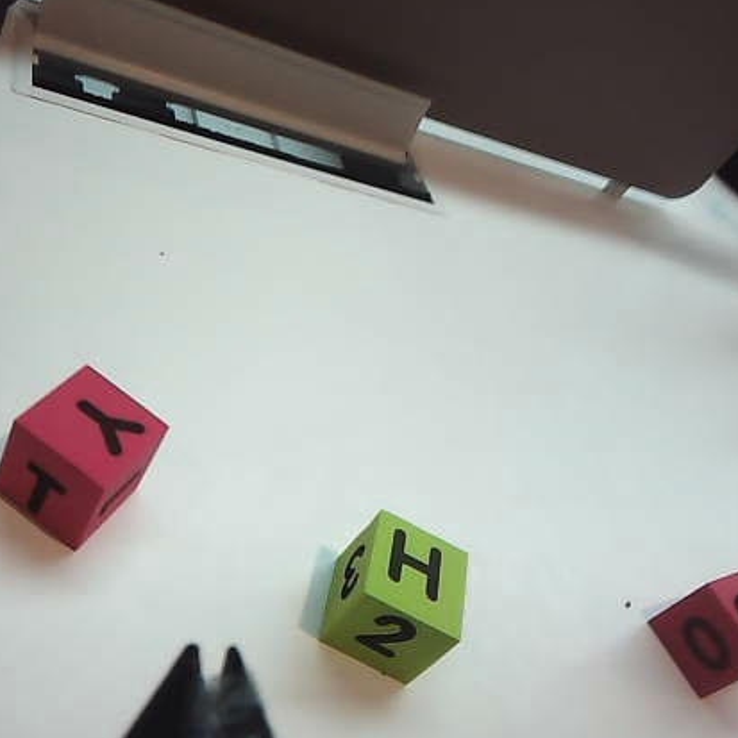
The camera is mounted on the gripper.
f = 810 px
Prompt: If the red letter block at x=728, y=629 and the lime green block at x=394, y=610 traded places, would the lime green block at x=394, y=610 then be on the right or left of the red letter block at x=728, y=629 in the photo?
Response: right

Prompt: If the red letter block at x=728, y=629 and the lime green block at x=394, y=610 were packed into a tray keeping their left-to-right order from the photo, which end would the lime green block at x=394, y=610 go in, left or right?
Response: left

